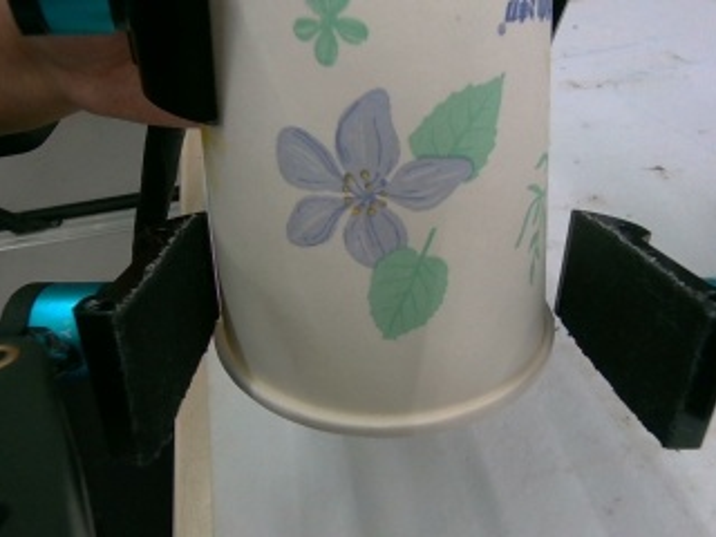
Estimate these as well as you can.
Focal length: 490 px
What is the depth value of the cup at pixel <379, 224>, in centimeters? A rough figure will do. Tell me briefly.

Close to 8 centimetres.

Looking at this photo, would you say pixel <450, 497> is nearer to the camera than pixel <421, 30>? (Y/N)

N

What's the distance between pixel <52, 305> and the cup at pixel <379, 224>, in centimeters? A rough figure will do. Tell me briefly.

Approximately 6 centimetres.

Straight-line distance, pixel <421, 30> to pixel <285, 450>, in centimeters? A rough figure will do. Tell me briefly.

Approximately 15 centimetres.

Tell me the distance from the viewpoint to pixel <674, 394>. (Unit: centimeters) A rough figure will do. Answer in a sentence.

I'd say 8 centimetres.

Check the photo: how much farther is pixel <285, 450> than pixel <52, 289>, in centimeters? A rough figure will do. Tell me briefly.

Something like 9 centimetres.

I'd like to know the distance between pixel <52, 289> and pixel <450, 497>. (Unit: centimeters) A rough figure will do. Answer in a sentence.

My estimate is 13 centimetres.

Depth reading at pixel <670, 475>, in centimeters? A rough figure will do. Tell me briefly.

Maybe 16 centimetres.

